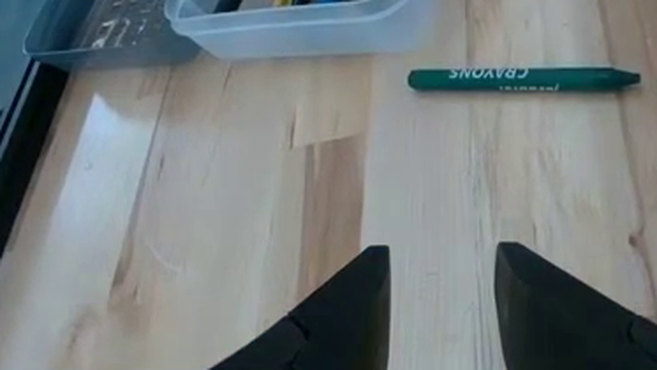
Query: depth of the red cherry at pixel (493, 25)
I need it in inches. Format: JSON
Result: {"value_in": null}
Query: How far is the surface at (104, 263) to the surface at (184, 233) in inches? Format: JSON
Result: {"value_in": 1.9}
Query: Find the green crayon. Give the pixel, then the depth in inches. Format: JSON
Result: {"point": [524, 80], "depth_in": 8.1}
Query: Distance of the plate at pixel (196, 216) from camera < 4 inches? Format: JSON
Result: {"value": null}
Query: If you stretched a string from the surface at (148, 81) straight to the surface at (471, 279), how long would it be in inches? Format: JSON
Result: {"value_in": 9.1}
